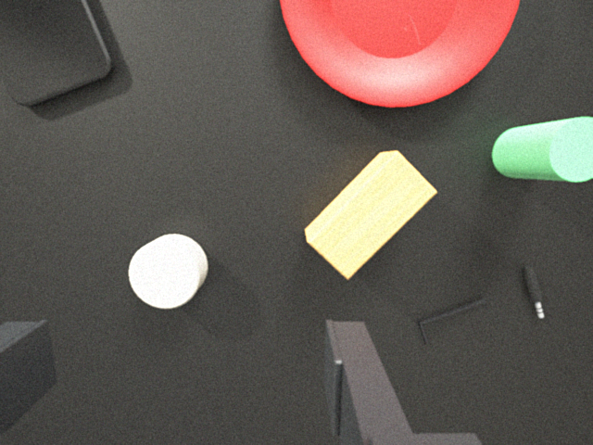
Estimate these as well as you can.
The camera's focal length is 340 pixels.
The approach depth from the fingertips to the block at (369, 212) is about 9.3 centimeters.
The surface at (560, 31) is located 29.3 centimeters from the end effector's fingertips.
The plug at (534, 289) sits 25.0 centimeters from the gripper's fingertips.
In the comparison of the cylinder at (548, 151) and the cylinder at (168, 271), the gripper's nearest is the cylinder at (168, 271).
